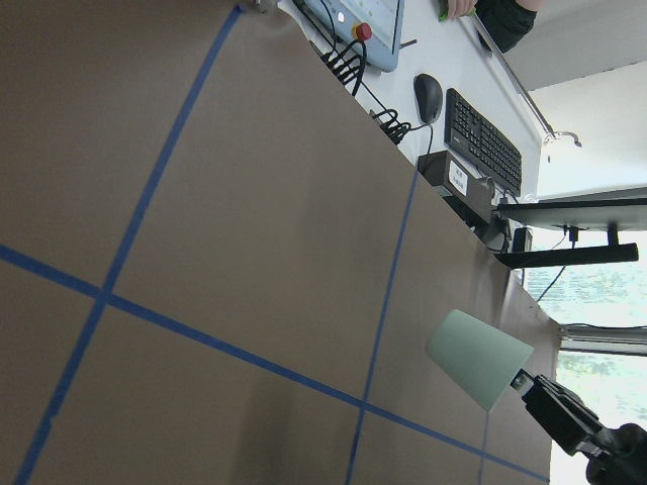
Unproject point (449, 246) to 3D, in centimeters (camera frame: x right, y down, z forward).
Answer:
(23.4, 0.3, 87.4)

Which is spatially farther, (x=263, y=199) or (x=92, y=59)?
(x=263, y=199)

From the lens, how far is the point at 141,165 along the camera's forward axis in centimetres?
44.3

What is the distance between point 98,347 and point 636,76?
7.703ft

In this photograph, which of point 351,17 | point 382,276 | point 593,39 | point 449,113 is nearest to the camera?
point 382,276

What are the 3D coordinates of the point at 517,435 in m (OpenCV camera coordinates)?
(0.429, 0.425, 1.038)

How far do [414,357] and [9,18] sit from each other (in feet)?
2.192

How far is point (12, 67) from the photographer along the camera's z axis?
36.9cm

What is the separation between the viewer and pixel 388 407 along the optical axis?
0.705 meters

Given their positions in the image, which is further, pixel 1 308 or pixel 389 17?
pixel 389 17

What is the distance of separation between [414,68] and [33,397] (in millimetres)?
931

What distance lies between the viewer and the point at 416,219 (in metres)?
0.794

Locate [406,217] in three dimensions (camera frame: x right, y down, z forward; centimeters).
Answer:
(13.8, -4.4, 77.6)

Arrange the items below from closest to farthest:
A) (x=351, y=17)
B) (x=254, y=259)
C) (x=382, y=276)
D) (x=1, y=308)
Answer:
(x=1, y=308), (x=254, y=259), (x=382, y=276), (x=351, y=17)

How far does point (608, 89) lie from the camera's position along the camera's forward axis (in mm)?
2086

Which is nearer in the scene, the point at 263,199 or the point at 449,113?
the point at 263,199

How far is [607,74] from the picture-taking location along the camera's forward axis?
2027 mm

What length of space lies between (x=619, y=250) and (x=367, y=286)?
2.285 feet

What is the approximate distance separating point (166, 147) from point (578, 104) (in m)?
2.271

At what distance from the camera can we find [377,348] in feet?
2.276

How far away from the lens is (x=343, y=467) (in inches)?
24.51

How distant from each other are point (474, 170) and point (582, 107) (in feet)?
4.535

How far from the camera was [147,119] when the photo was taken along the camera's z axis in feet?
1.476
